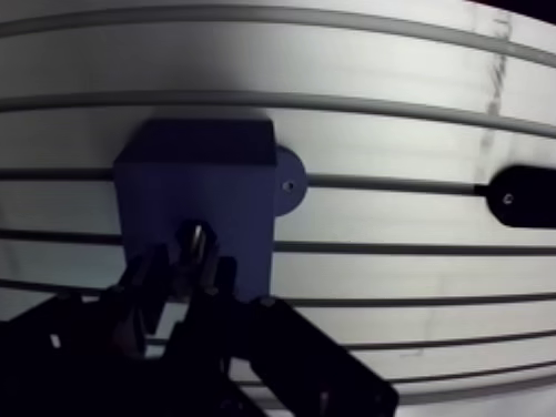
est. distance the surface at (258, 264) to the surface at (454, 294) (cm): 19
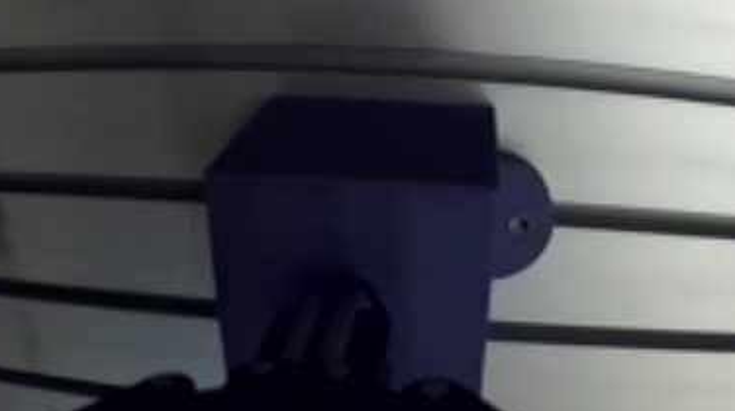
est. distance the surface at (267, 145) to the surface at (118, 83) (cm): 9
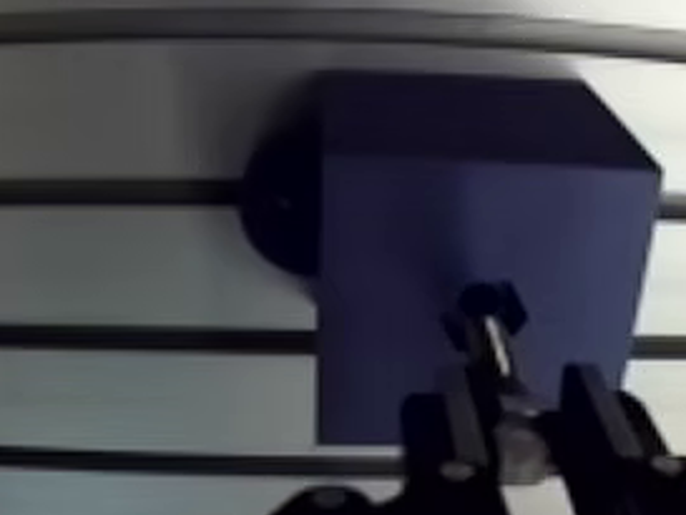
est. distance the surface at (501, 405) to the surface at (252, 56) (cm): 13
